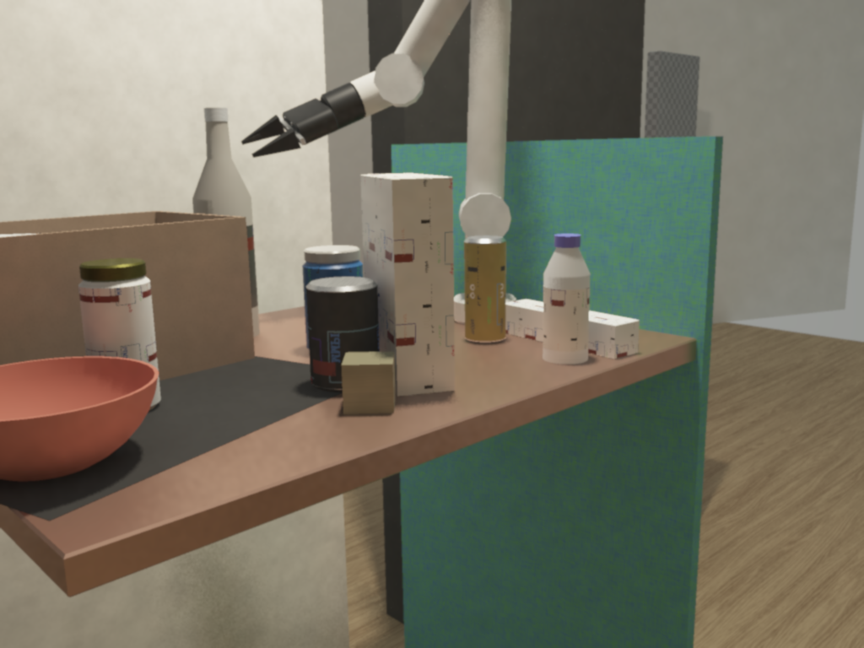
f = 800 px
Going straight from the bottle @ 566,303 to the can @ 340,326 covers 10 in.
From the viewpoint of this photo, the jar @ 118,311 is 29 in away.
The box @ 413,275 is at a depth of 31 in.
Straight-line distance, the box @ 413,275 to the jar @ 118,311: 11 in.
Along the camera's viewing axis, the bottle @ 566,303 is 36 in out.
The can @ 340,326 appears at a camera distance of 32 in.
